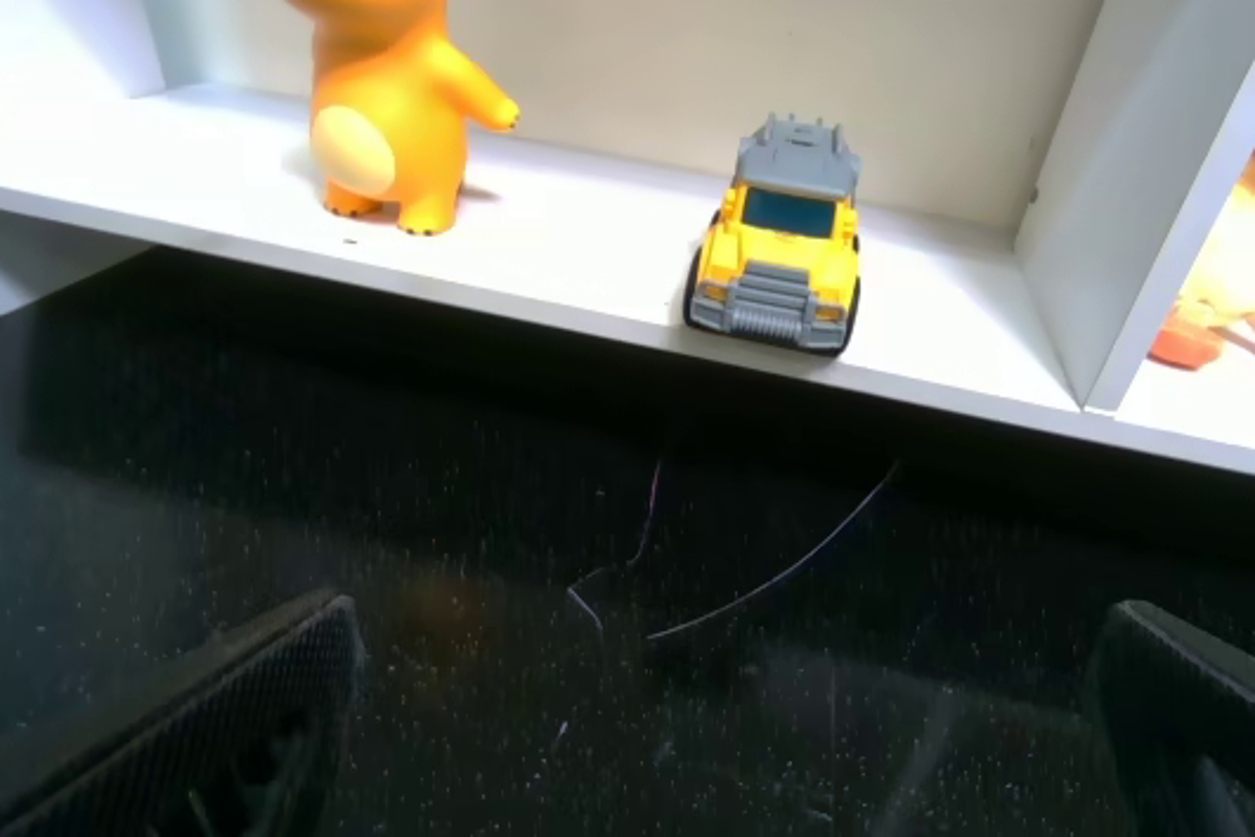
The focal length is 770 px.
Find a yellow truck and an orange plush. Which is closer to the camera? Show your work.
Yellow truck: pixel (774, 280), depth ≈ 26.3 cm
Orange plush: pixel (400, 88), depth ≈ 30.6 cm
Depths: 26.3 < 30.6
Answer: yellow truck
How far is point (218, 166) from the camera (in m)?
0.385
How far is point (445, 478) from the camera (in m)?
0.354
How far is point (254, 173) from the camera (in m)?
0.382
